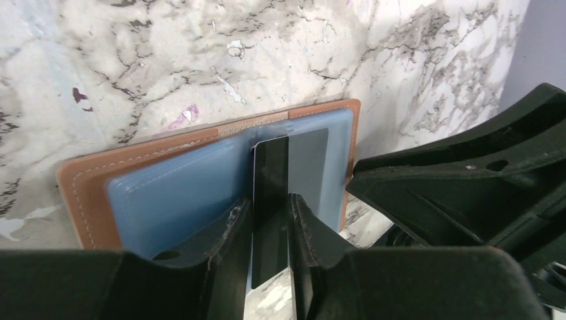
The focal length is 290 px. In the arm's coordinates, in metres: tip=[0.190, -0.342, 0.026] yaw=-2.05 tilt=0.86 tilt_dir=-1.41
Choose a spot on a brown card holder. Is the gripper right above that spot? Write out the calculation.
Brown card holder: pixel (85, 173)
Spot straight below the gripper: (271, 200)
Gap right in the image: about -0.073 m
Gap up in the image: about 0.036 m
Image right, in the arm's axes = (cos(yaw), sin(yaw)) = (cos(-2.05), sin(-2.05)) = (-0.461, -0.887)
Image up, in the arm's axes = (-sin(yaw), cos(yaw)) = (0.887, -0.461)
Move = gap right * image right + gap up * image up = -0.073 * (-0.461, -0.887) + 0.036 * (0.887, -0.461) = (0.066, 0.048) m
Target = tip + move = (0.190, -0.342) + (0.066, 0.048) = (0.256, -0.294) m
Length of the move = sqrt(0.066^2 + 0.048^2) = 0.082 m
Lined up (within 0.02 m)? 0.082 >= 0.02, so no
